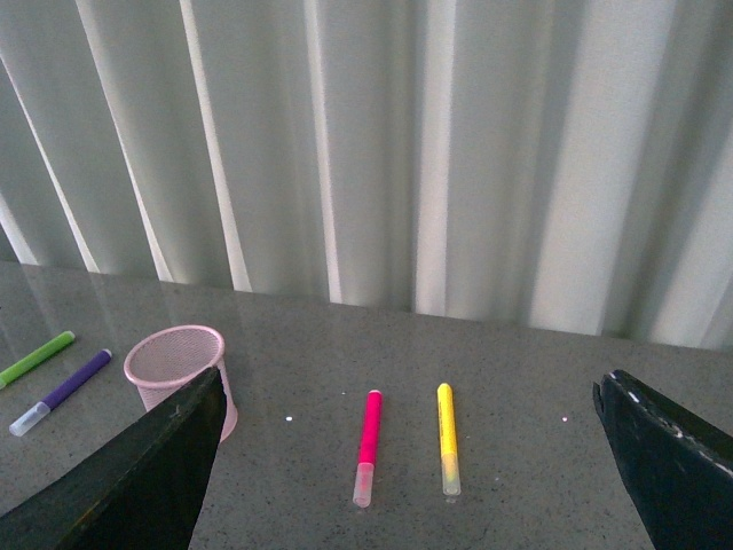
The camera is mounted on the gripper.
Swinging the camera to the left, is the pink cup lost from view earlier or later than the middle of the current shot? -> Later.
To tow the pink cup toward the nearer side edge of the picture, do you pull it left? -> Yes.
